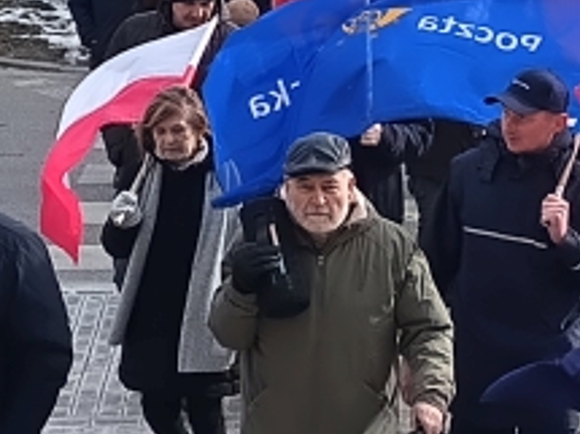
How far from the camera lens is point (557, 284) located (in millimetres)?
6413

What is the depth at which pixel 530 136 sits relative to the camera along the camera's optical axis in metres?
6.30

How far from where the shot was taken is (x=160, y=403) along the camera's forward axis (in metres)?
7.35

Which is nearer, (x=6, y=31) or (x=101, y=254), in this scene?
(x=101, y=254)

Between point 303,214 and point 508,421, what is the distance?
1.02 metres

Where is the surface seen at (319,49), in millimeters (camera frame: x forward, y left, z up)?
(6686, -89, 501)

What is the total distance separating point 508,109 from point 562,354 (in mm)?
745

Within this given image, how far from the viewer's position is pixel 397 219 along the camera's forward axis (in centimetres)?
818

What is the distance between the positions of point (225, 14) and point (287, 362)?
11.8ft

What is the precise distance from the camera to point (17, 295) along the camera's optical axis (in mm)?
5760

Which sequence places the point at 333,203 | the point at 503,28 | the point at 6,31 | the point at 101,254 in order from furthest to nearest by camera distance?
the point at 6,31 > the point at 101,254 > the point at 503,28 > the point at 333,203

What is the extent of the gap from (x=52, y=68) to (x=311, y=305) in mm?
10208

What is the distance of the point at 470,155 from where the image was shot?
6531mm

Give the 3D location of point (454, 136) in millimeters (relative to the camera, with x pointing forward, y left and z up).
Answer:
(8878, -656, 323)

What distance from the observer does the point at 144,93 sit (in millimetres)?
7405

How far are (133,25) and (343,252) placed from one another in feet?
11.2

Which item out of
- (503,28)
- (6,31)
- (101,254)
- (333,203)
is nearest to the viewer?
(333,203)

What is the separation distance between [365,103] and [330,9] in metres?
0.30

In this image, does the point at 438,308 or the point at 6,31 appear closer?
the point at 438,308

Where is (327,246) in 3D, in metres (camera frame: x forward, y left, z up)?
(5.74, -0.10, -0.08)

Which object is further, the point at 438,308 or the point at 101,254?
the point at 101,254

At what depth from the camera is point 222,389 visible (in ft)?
23.7

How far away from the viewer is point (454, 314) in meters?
6.59
